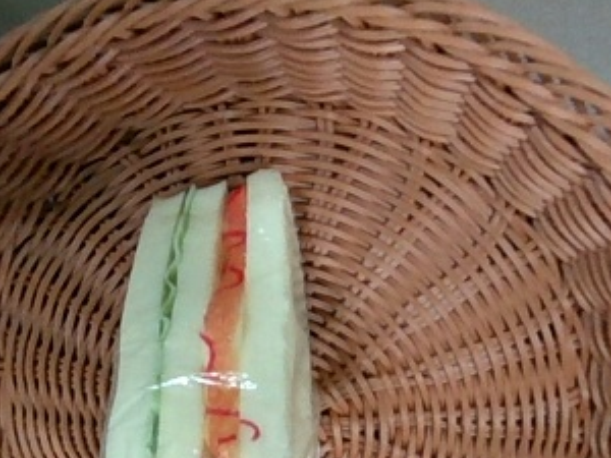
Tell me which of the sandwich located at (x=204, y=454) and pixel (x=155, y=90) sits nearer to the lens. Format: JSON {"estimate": "sandwich located at (x=204, y=454)"}
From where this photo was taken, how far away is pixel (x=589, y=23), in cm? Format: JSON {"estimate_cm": 26.5}
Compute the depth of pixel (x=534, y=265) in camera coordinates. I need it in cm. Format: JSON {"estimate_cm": 26.2}
